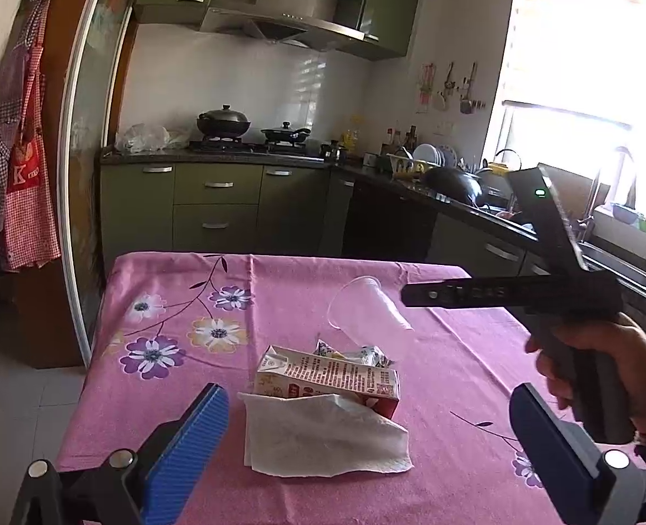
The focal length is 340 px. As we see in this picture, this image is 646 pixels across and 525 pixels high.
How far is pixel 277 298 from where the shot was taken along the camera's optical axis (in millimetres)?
472

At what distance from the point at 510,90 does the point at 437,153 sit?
0.552 meters

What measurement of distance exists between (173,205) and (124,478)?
5.704 ft

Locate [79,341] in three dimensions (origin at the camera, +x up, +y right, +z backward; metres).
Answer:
(-0.280, -0.982, -1.077)

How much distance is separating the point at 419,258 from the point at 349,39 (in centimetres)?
143.2

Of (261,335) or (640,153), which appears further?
(640,153)

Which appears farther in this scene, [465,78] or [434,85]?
[434,85]

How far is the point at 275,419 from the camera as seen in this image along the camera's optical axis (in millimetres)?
241

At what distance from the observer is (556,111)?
49.02 inches

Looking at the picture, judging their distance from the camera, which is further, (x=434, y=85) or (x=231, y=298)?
(x=434, y=85)

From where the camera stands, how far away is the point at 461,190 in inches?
49.02

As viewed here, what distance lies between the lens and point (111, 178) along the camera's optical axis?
4.604 feet

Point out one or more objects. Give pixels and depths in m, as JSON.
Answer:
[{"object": "napkin", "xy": [315, 438], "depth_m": 0.242}]

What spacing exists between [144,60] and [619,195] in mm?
2591

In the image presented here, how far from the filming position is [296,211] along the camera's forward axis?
6.282ft

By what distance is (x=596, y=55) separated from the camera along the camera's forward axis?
0.986 meters

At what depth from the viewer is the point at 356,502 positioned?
19.7cm

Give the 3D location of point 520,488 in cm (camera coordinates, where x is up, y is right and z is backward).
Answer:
(-18.8, 16.0, -20.3)
